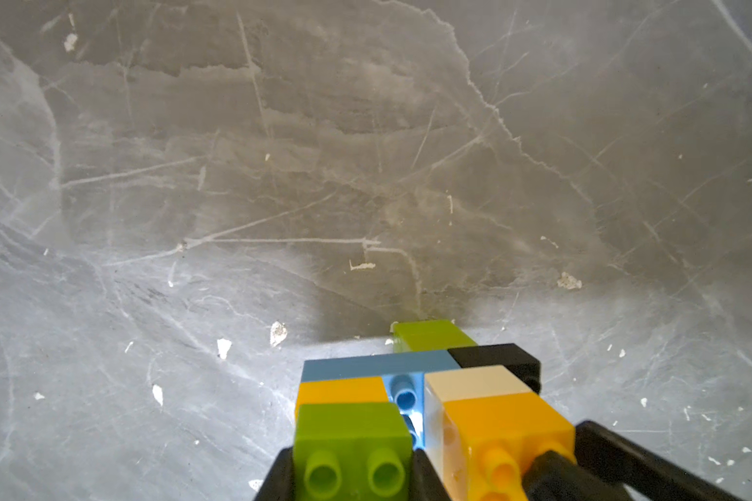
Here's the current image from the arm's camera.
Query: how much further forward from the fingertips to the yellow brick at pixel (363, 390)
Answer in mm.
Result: Approximately 23 millimeters.
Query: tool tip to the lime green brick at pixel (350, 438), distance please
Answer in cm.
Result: Approximately 1.7 centimeters.
